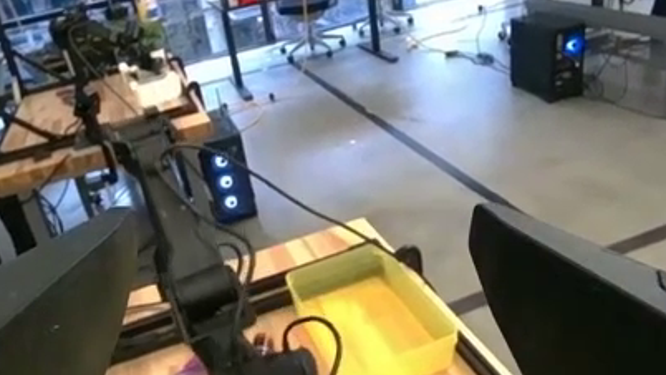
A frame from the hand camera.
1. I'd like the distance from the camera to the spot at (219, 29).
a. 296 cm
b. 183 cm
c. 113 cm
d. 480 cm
d. 480 cm
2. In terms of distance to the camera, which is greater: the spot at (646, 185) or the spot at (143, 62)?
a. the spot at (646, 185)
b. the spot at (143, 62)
a. the spot at (646, 185)
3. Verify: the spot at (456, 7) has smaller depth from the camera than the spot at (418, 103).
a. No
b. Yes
a. No
